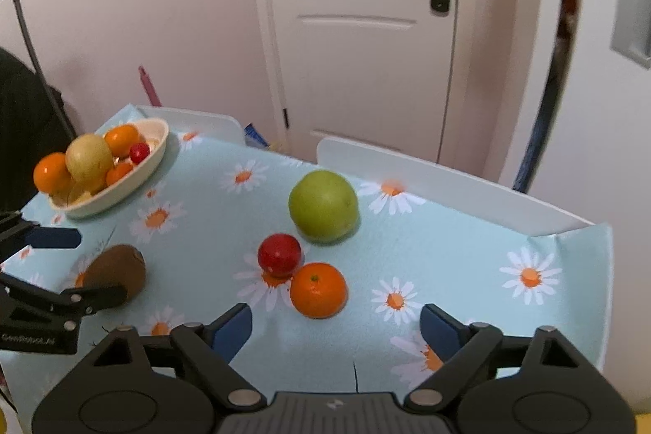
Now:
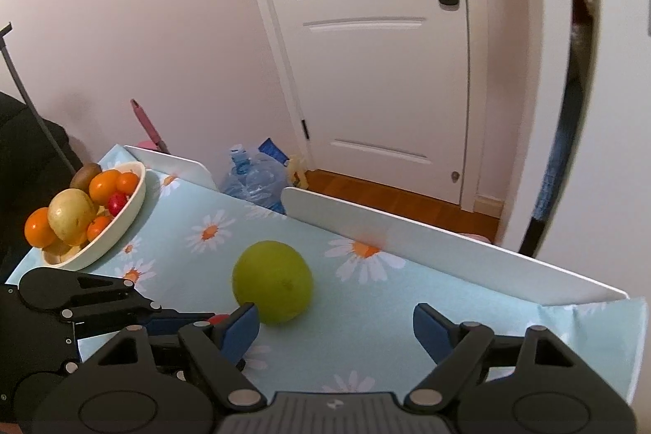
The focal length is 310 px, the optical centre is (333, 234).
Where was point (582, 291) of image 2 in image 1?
[562, 224]
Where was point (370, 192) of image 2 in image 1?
hidden
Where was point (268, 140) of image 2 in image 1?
[251, 125]
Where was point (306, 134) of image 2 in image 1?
[286, 123]
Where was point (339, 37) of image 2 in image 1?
[331, 32]
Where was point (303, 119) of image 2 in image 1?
[285, 108]
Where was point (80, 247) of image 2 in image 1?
[94, 193]
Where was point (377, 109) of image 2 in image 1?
[360, 102]
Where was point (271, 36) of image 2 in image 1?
[264, 24]
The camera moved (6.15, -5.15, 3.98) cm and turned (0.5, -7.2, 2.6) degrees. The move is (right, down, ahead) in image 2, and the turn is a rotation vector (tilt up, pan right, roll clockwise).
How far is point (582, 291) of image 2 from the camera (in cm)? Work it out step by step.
Same point in image 1: (562, 224)
Lens distortion: too large to triangulate
Depth ≈ 13.9 cm
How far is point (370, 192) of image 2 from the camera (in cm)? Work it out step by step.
Same point in image 1: hidden, so can't triangulate
Depth ≈ 142.3 cm
